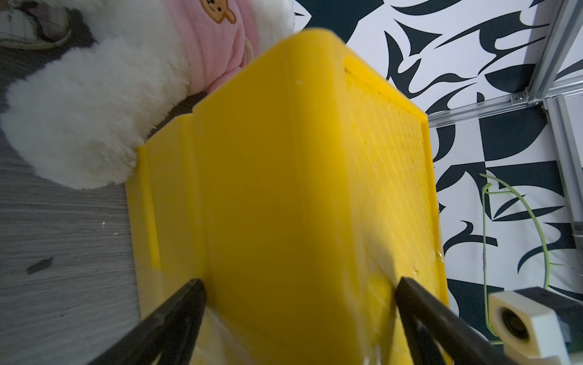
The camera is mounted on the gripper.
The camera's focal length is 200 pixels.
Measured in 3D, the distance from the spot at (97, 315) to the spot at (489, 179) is 86 cm.
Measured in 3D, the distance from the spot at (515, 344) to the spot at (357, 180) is 20 cm.
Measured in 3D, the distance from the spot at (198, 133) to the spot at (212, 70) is 13 cm.
